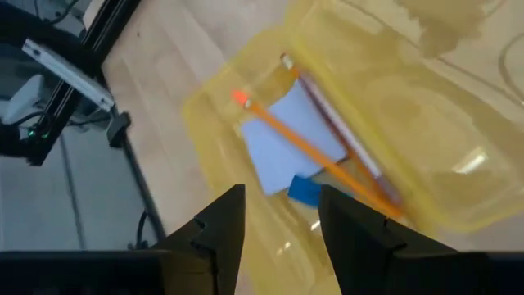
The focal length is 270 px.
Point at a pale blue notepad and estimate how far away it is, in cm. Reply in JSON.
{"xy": [266, 160], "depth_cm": 25.9}
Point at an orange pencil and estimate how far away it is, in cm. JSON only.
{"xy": [328, 167], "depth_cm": 22.0}
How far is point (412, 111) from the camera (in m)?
0.197
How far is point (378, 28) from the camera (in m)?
0.220
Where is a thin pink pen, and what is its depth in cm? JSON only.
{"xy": [344, 140], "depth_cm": 21.9}
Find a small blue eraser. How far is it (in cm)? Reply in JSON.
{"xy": [304, 190], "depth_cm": 22.4}
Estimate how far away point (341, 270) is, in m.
0.084
